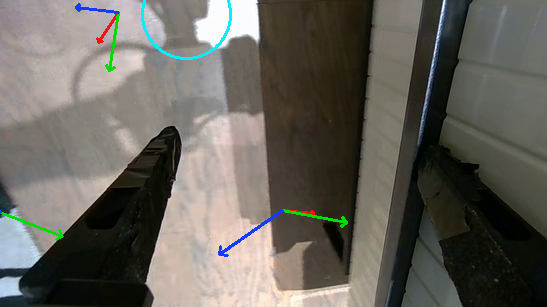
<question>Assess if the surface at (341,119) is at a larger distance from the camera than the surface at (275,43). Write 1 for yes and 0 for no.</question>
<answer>1</answer>
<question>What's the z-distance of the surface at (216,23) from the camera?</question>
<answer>~0.336 m.</answer>
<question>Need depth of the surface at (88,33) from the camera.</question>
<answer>~0.323 m.</answer>
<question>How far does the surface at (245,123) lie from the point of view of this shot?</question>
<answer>~0.393 m.</answer>
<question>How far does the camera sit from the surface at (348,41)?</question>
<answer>~0.364 m.</answer>
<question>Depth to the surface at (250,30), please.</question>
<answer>~0.344 m.</answer>
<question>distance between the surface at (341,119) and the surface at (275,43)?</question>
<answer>~0.134 m.</answer>
